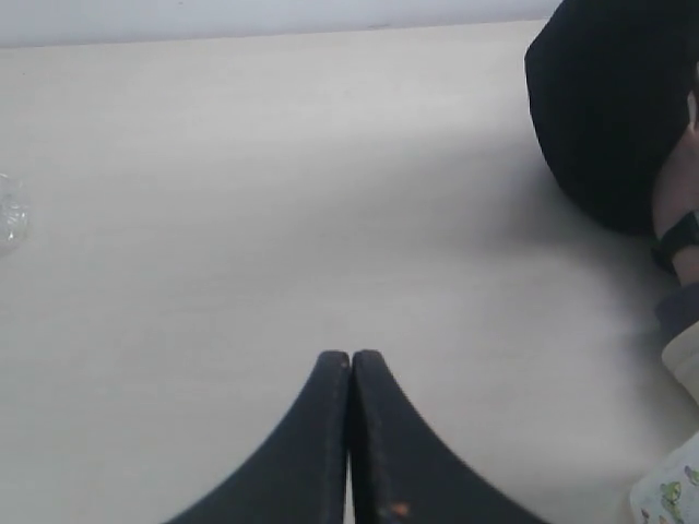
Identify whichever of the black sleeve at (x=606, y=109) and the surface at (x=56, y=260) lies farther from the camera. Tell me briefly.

The surface at (x=56, y=260), I'd say.

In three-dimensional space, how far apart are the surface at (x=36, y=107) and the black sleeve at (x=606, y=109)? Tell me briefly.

Looks like 57.4 centimeters.

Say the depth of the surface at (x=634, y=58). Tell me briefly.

35.8 centimeters from the camera.

